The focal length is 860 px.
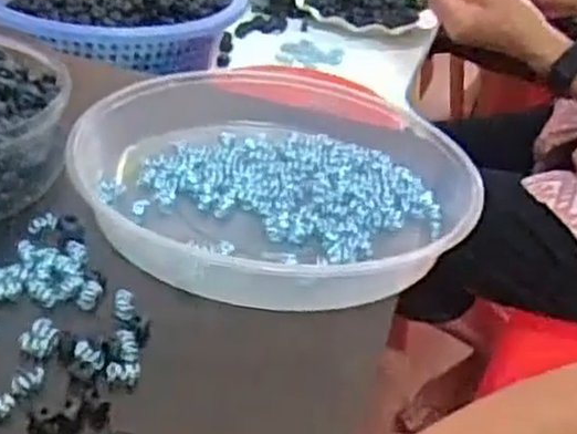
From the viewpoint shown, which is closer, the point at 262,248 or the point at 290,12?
the point at 262,248

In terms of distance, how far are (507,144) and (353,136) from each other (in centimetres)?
61.4

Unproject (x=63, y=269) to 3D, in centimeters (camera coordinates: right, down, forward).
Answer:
(-11.5, 2.7, 43.5)

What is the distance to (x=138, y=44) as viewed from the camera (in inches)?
29.37

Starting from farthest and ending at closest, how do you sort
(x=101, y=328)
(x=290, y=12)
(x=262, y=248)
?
(x=290, y=12), (x=262, y=248), (x=101, y=328)

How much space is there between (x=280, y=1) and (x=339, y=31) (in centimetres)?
10.9

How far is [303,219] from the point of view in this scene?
0.506m

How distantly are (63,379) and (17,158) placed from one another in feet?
0.495

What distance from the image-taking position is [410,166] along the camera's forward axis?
22.13 inches

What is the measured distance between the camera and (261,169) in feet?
1.795

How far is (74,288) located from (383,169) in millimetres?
228

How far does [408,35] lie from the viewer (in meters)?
1.079

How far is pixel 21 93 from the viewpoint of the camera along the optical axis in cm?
51.7

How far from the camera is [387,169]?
565 mm

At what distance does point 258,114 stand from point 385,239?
0.539 ft

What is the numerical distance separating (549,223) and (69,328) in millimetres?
623

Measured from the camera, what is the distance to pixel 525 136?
1.160m

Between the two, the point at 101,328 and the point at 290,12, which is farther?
the point at 290,12

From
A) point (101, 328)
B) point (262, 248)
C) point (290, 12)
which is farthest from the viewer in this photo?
point (290, 12)

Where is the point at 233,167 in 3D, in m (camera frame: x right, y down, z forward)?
(-0.035, -0.031, 0.545)

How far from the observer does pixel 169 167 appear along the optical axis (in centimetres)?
53.5

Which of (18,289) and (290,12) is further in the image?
(290,12)

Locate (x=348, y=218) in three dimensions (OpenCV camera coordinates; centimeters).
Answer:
(3.4, 0.0, 51.3)
